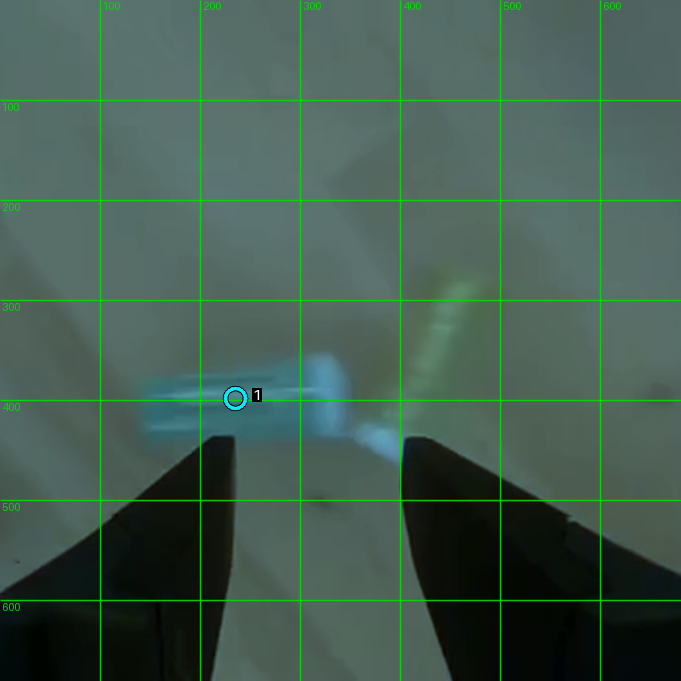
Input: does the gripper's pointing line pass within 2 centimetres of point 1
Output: no
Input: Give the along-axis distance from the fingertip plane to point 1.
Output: 8.3 centimetres
